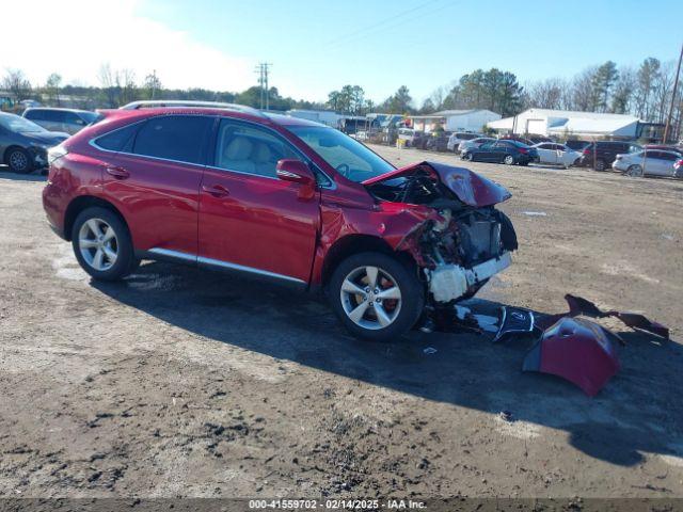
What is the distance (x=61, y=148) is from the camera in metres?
6.29

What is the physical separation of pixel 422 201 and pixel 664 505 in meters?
2.98

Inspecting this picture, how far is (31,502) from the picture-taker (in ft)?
9.34

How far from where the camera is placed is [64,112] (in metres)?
22.1

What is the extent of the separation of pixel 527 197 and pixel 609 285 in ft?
30.3

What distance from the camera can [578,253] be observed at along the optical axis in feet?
29.4

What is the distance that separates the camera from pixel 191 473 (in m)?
3.13

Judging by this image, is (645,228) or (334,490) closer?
(334,490)

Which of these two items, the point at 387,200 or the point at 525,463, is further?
the point at 387,200

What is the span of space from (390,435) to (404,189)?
2348 millimetres

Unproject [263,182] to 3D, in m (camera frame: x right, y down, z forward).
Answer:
(-0.70, -0.65, 5.24)

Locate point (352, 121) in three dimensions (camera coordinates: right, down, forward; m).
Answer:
(1.39, -16.69, 73.00)

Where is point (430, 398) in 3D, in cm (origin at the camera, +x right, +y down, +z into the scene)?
(62, 100, 413)

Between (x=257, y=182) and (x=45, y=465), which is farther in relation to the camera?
(x=257, y=182)

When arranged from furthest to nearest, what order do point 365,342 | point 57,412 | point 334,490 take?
1. point 365,342
2. point 57,412
3. point 334,490

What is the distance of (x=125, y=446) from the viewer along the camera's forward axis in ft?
11.0

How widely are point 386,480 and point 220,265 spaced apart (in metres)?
2.92

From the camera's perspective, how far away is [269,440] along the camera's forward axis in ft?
11.4

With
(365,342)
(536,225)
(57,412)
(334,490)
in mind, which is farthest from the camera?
(536,225)

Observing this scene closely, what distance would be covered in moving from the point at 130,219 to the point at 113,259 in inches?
20.2

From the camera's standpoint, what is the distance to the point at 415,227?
464 centimetres

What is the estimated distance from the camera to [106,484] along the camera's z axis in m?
3.01

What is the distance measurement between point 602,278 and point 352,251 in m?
4.05
